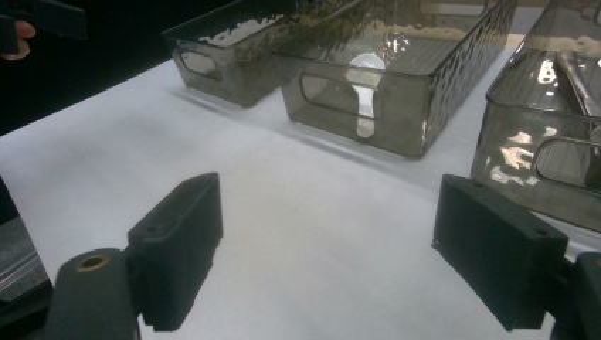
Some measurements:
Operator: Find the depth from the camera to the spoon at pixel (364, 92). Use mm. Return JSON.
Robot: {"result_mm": 250}
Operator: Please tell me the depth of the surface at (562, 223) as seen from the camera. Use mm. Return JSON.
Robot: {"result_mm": 195}
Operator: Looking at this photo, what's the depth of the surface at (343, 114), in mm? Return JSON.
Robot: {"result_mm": 277}
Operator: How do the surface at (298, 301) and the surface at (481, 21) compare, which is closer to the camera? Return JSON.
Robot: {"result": "surface at (298, 301)"}
